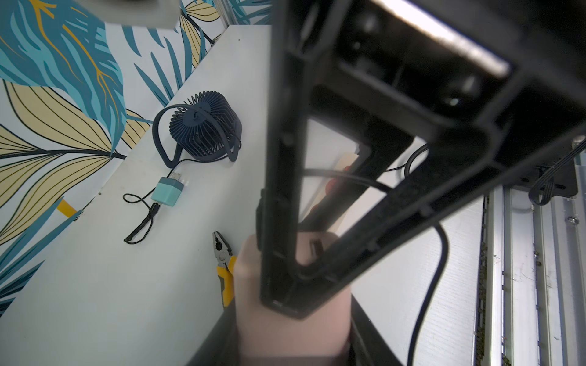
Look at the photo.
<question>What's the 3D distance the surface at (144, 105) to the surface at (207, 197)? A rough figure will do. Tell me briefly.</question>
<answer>Around 34 centimeters.</answer>
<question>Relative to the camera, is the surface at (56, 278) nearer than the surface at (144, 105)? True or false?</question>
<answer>true</answer>
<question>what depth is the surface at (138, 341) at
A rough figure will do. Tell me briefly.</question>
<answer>Depth: 31 centimeters.</answer>
